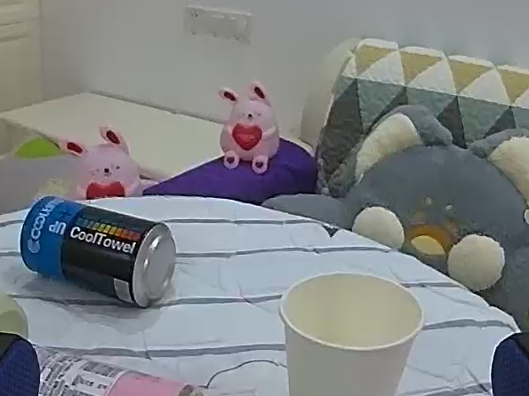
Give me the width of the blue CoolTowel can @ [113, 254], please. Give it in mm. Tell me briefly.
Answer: Maybe 59 millimeters.
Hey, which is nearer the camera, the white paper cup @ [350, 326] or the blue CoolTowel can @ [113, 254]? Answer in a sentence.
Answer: The white paper cup is in front.
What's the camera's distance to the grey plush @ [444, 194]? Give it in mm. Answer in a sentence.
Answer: That's 891 millimeters.
